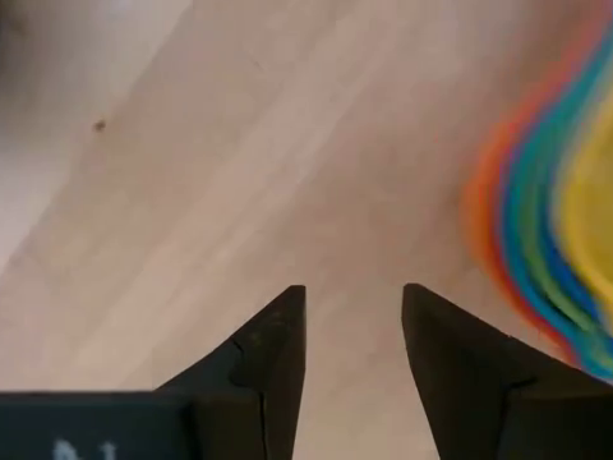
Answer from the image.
the point at (60, 32) observed depth (mm)	161
sensor-to-point at (10, 191) distance (mm)	173
the point at (281, 76) distance from viewpoint (mm)	152
measured depth of the point at (416, 100) (mm)	147
